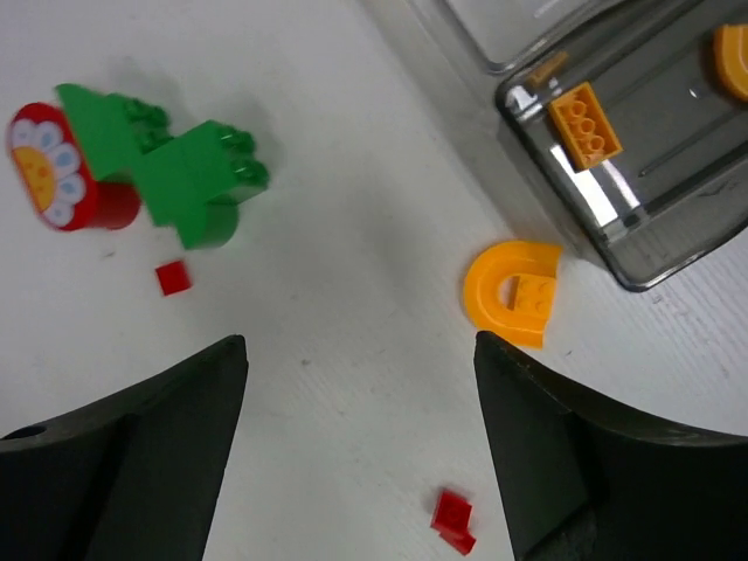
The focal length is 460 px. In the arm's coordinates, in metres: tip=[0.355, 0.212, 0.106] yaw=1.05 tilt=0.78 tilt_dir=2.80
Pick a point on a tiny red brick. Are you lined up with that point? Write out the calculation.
Tiny red brick: at (172, 275)
Spot straight below the gripper: (395, 305)
Error right in the picture ≈ -0.121 m
Error up in the picture ≈ 0.015 m
Picture right, in the arm's axes = (cos(yaw), sin(yaw)) = (cos(1.05), sin(1.05)) = (0.498, 0.867)
Picture up, in the arm's axes = (-sin(yaw), cos(yaw)) = (-0.867, 0.498)
Move = error right × picture right + error up × picture up = -0.121 × (0.498, 0.867) + 0.015 × (-0.867, 0.498) = (-0.073, -0.097) m
Target = tip + move = (0.355, 0.212) + (-0.073, -0.097) = (0.282, 0.115) m
Length of the move = √((-0.073)² + (-0.097)²) = 0.121 m
Lined up (within 0.02 m)? 0.121 ≥ 0.02, so no
